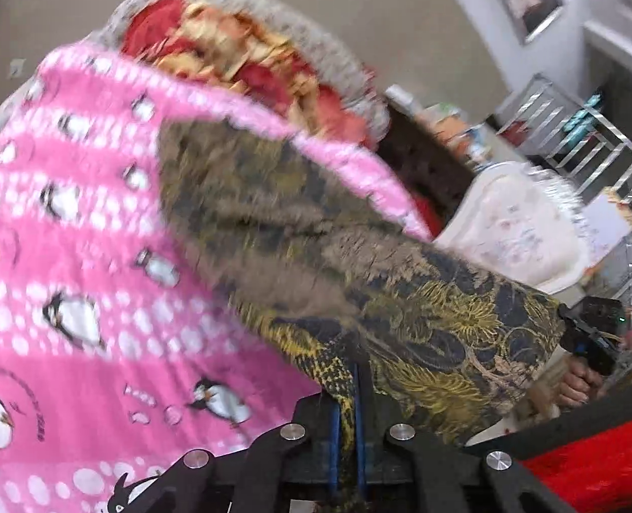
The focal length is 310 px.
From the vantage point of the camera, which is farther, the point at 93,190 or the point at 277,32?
the point at 277,32

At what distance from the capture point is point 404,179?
5.167 feet

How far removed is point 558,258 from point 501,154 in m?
1.60

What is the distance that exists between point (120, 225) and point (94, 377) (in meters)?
0.17

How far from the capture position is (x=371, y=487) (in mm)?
58

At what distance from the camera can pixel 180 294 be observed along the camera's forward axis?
0.900ft

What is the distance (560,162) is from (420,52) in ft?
5.07

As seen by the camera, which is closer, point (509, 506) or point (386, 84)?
point (509, 506)

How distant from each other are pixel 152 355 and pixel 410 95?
6.675ft

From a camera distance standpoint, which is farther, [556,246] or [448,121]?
[448,121]

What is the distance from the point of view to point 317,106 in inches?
44.15

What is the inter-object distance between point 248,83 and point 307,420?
1.01 metres

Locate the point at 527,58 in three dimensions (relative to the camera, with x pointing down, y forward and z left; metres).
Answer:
(-1.723, 1.737, -1.653)

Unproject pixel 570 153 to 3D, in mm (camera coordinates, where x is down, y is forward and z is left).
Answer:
(-944, 1840, -2063)

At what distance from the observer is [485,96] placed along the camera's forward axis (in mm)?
1967

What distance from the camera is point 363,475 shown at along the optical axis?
0.197 feet

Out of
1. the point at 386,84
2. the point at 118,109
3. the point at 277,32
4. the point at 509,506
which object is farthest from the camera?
the point at 386,84

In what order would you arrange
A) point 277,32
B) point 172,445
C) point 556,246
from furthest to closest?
point 277,32, point 556,246, point 172,445

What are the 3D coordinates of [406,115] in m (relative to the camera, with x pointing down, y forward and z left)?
(-0.803, 1.568, -0.484)

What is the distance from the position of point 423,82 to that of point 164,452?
2.15m

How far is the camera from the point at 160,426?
6.84 inches

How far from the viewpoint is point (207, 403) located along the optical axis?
0.21m

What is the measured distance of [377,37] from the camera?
4.419ft
